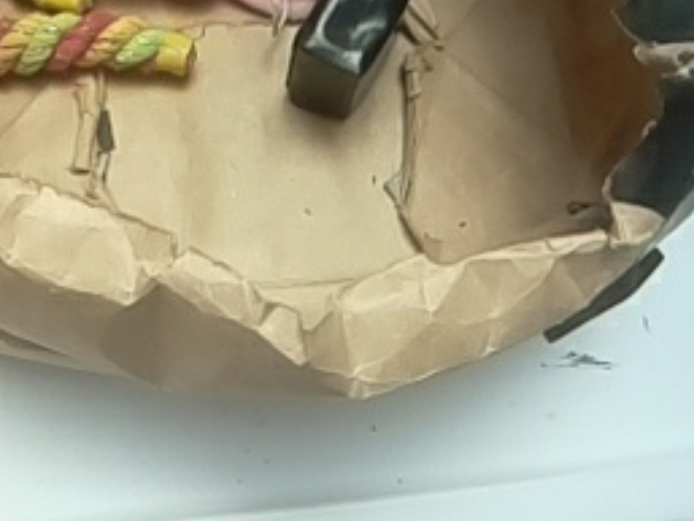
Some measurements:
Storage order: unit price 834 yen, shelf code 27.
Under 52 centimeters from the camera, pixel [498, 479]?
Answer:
yes
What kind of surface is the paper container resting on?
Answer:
A smooth, pale white surface
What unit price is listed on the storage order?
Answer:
The listed unit price is 834 yen.
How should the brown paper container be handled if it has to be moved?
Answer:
Support it from underneath and lift it gently, since the paper is creased and could tear.
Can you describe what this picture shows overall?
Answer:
A crumpled brown paper container with a rolled-down rim takes up most of the view. Inside it are a shiny black block-like object and a twisted, multicoloured rope-like piece, with part of something pink at the top edge. Dark, torn-looking material is at the right, and a few dark scraps lie outside the paper.
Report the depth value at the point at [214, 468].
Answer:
28.3 centimeters
